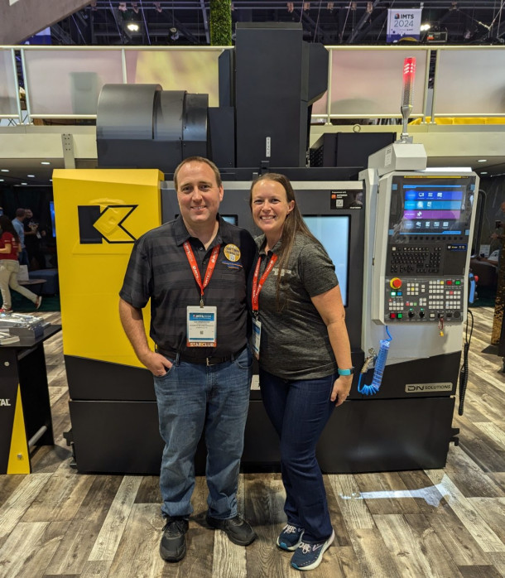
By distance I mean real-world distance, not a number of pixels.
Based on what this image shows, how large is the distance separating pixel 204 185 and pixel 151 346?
100 centimetres

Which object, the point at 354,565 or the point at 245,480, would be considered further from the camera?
the point at 245,480

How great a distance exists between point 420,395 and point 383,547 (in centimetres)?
87

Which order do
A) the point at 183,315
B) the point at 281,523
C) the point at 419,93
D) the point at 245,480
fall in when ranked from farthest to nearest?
the point at 419,93 > the point at 245,480 > the point at 281,523 > the point at 183,315

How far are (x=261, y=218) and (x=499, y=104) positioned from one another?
19.2 ft

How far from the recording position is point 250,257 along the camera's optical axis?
1749 mm

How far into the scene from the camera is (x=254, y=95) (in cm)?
226

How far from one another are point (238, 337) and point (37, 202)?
1056cm

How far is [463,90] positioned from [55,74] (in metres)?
5.83

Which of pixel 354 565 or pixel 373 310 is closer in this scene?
pixel 354 565

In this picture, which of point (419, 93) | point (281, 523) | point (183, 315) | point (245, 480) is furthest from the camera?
point (419, 93)

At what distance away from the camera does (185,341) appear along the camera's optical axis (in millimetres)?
1647

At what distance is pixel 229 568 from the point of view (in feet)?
5.73

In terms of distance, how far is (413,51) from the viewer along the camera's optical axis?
5.42m

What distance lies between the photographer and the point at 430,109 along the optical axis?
19.7 feet

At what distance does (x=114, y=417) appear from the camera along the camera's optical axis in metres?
2.32

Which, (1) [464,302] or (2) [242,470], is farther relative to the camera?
(2) [242,470]

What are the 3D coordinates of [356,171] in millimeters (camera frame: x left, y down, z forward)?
(-616, -694, 2299)

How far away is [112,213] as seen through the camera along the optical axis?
2.05m

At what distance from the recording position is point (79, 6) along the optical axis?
159 inches

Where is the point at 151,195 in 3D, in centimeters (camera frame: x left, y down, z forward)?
(53, -49, 204)

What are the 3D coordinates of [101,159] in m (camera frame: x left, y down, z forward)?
(0.85, -0.73, 2.19)

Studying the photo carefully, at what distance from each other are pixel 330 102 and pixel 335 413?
480cm
